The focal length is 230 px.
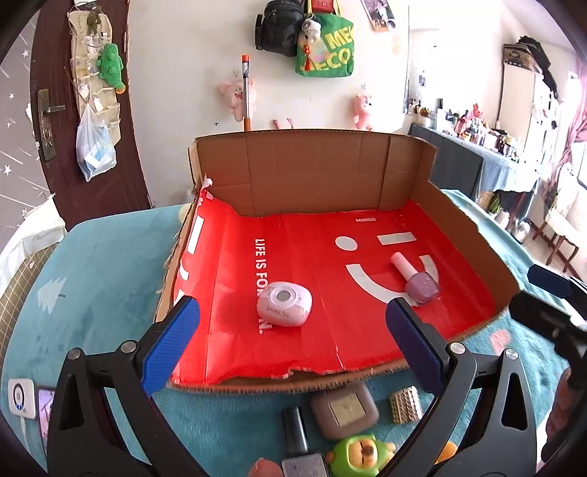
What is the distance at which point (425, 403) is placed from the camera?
0.138m

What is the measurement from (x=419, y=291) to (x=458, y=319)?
7.1cm

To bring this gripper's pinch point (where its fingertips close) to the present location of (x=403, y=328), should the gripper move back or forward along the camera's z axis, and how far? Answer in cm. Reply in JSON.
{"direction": "back", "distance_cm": 4.4}

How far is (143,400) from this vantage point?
0.133 ft

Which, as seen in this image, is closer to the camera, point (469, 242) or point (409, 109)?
point (469, 242)

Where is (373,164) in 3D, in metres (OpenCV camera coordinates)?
(0.128, -0.109, 0.325)

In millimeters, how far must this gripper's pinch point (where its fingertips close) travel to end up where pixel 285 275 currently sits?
136

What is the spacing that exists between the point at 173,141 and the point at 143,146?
0.211m

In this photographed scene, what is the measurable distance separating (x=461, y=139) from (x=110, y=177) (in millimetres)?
2194

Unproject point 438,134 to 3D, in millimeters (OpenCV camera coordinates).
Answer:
(930, -632, 1108)

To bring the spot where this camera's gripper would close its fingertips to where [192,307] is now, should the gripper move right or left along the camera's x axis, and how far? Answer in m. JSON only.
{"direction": "left", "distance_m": 0.049}

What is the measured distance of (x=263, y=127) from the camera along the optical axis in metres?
1.220

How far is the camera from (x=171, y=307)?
0.545ft

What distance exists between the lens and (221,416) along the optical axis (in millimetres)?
137

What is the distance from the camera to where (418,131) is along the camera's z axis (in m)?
1.290

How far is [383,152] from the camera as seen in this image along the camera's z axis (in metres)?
0.314

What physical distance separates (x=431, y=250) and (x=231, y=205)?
12.45 inches

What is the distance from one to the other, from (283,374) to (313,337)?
0.188 ft

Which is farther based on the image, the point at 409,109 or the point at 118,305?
the point at 409,109

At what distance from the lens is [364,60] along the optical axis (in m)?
1.036

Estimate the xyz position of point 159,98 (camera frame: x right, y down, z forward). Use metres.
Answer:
(-0.758, -0.783, 0.964)

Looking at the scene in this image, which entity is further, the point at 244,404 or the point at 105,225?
the point at 105,225

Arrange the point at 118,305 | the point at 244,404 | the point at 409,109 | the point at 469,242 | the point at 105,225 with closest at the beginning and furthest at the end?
the point at 244,404 → the point at 118,305 → the point at 469,242 → the point at 105,225 → the point at 409,109

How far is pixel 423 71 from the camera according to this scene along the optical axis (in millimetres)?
1095

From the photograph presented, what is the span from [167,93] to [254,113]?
53.8 cm

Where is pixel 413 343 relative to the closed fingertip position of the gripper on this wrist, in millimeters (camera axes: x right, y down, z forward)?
(51, 11, -54)

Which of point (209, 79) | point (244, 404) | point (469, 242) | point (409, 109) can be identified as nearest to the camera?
point (244, 404)
